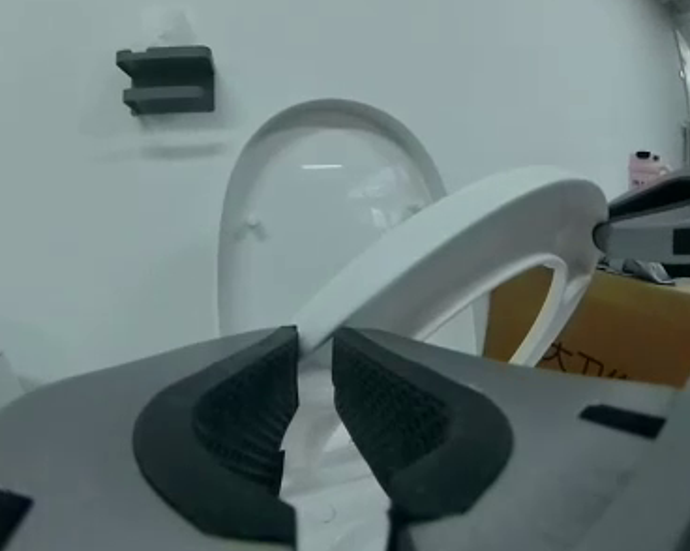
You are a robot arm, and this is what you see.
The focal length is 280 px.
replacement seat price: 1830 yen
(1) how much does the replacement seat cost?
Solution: the replacement seat costs 1830 yen.
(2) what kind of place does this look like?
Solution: a toilet by a plain white wall
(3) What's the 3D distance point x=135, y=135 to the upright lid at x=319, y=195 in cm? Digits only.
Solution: 39.3
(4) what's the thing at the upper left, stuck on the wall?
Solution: a dark grey bracket or holder
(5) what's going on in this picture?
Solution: a gripper's dark-padded jaws are at a white toilet seat that's partly raised in front of its upright lid, with a white wall behind and a cardboard box off to the right.
